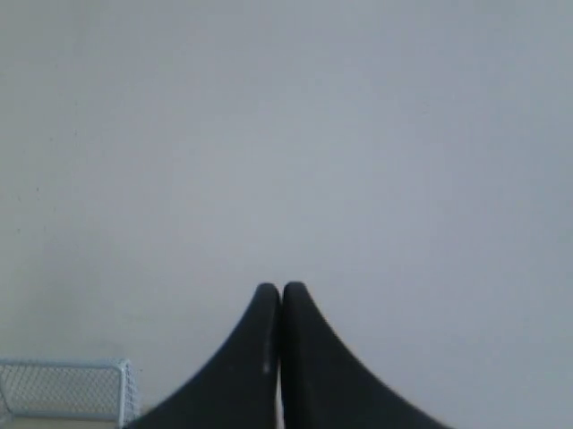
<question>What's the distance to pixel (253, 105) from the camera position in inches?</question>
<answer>25.8 inches</answer>
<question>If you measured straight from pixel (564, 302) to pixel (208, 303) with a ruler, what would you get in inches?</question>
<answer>20.7 inches</answer>
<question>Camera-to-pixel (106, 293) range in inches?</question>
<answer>27.0 inches</answer>
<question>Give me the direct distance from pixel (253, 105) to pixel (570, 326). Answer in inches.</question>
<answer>22.3 inches</answer>
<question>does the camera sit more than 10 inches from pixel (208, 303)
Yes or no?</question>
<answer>yes</answer>
